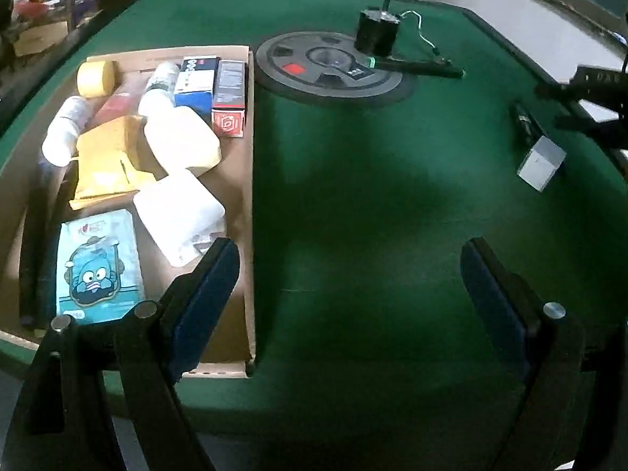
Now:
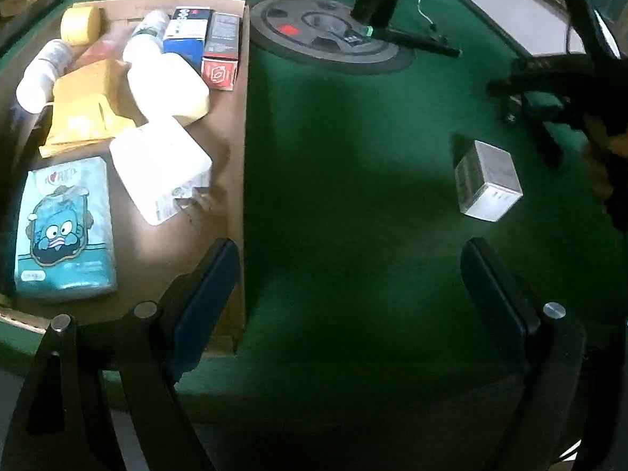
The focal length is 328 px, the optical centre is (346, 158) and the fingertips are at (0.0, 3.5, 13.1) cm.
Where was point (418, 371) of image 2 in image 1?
[426, 383]
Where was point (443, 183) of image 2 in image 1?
[448, 212]
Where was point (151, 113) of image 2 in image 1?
[169, 166]
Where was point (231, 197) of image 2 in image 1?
[243, 237]
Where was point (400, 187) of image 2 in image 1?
[405, 219]
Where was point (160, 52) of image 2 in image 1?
[172, 106]
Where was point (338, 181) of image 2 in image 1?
[344, 217]
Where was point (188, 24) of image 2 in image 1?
[196, 76]
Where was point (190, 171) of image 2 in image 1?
[206, 219]
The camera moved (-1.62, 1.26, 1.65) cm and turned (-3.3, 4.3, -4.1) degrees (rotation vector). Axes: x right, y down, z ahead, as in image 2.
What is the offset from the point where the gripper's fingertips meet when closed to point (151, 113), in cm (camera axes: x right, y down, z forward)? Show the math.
Same point in image 1: (169, 166)
Lens distortion: too large to triangulate
Estimated depth ≈ 17.9 cm
Right of the camera ≈ -12.3 cm
Down from the camera ≈ -2.8 cm
From the fingertips = (right, down, depth) - fingertips = (-12.3, -2.8, 17.9) - (0.0, 3.5, 13.1) = (-12.3, -6.3, 4.8) cm
Between the fingers? no
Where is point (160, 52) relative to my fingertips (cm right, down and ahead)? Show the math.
Same point in image 1: (172, 106)
Lens distortion: too large to triangulate
Estimated depth ≈ 21.2 cm
Right of the camera ≈ -14.2 cm
Down from the camera ≈ -8.1 cm
From the fingertips = (right, down, depth) - fingertips = (-14.2, -8.1, 21.2) - (0.0, 3.5, 13.1) = (-14.2, -11.6, 8.1) cm
Between the fingers? no
